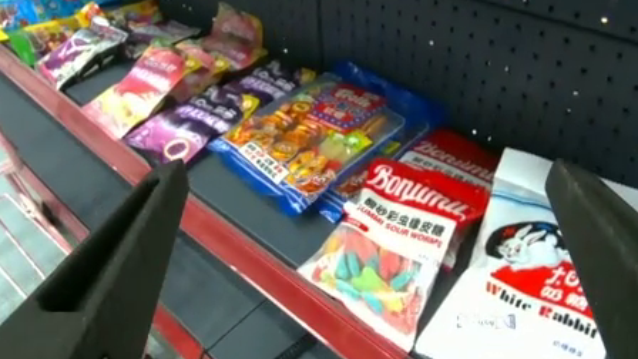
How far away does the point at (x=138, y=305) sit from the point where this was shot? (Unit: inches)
3.8 inches.
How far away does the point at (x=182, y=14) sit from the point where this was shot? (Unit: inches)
36.2 inches.
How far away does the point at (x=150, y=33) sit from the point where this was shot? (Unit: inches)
33.1 inches.
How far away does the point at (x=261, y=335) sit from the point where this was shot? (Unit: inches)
32.9 inches.
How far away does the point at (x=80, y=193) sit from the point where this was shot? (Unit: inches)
43.5 inches.
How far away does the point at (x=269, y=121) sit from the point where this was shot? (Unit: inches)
22.4 inches.
